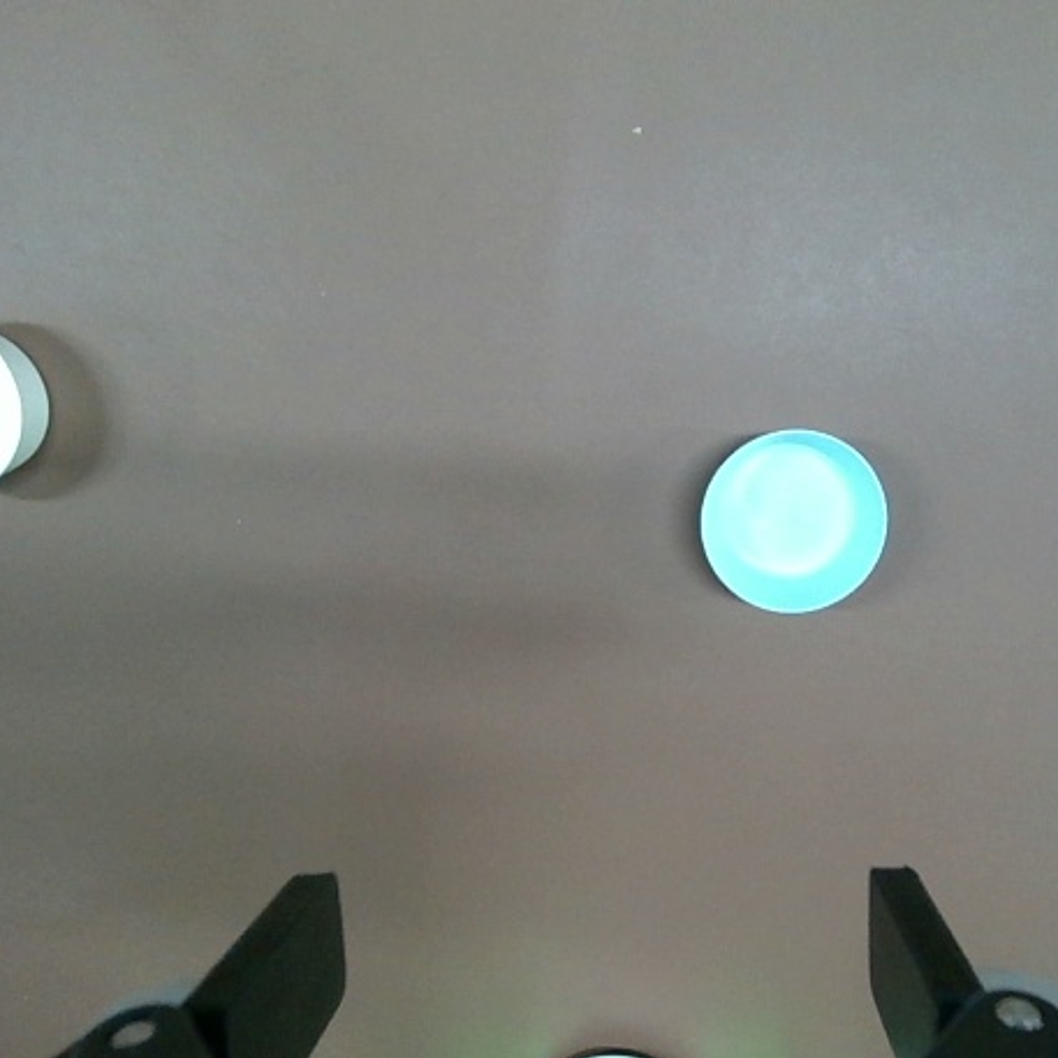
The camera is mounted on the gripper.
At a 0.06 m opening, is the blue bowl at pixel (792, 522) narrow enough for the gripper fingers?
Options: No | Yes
No

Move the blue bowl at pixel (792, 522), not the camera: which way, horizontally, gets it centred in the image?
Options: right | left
left

